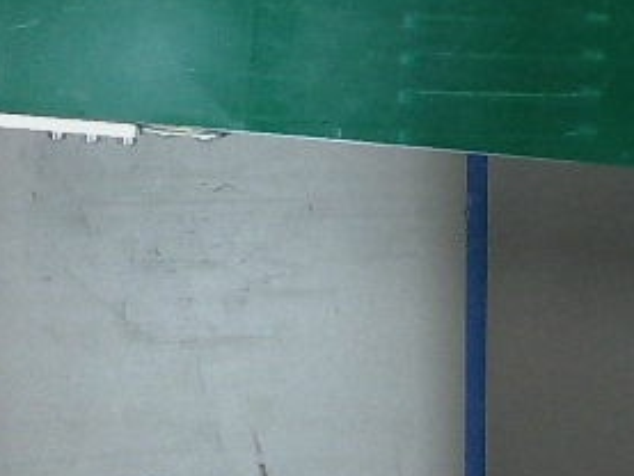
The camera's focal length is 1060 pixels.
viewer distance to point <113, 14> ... 422 mm
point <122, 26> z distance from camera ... 422 mm
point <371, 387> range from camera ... 520 mm
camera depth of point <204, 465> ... 534 mm
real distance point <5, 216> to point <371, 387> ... 192 mm
